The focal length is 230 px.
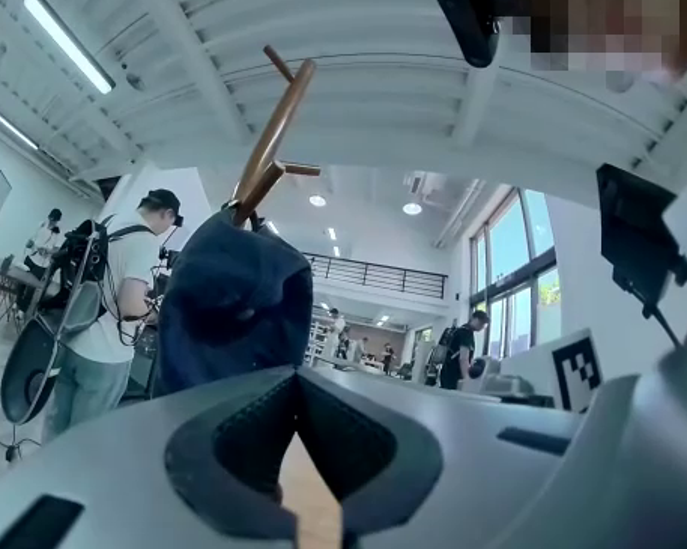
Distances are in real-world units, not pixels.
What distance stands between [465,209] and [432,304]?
8.658 ft

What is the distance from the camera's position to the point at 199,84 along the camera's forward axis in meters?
1.192

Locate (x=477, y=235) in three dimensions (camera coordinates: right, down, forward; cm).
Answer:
(389.5, -104.8, 629.2)

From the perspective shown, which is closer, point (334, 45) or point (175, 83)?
point (334, 45)

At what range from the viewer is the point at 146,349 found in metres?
1.358

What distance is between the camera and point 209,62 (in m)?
1.122

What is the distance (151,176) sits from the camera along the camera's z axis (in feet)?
6.949

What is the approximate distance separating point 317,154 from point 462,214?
5.139m

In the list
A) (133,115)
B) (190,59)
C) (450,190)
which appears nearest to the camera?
(190,59)

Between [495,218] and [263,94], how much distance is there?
5777 mm

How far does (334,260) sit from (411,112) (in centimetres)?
469.7

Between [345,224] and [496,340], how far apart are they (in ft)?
14.895

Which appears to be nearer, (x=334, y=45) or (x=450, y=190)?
(x=334, y=45)

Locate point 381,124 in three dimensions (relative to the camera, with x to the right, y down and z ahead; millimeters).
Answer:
(370, -1272, 1732)

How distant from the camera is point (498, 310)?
4723mm

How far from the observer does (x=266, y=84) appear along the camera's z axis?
55.96 inches

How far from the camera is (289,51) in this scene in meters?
1.155

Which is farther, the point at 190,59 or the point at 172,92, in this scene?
the point at 172,92

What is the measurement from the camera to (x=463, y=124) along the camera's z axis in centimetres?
142.7

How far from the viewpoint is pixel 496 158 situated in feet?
5.415

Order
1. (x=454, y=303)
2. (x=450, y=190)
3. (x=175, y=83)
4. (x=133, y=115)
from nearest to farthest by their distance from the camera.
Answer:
(x=175, y=83) → (x=133, y=115) → (x=450, y=190) → (x=454, y=303)

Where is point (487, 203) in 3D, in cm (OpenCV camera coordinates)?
(335.4, -152.2, 481.8)

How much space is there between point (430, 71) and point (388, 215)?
514.0 cm
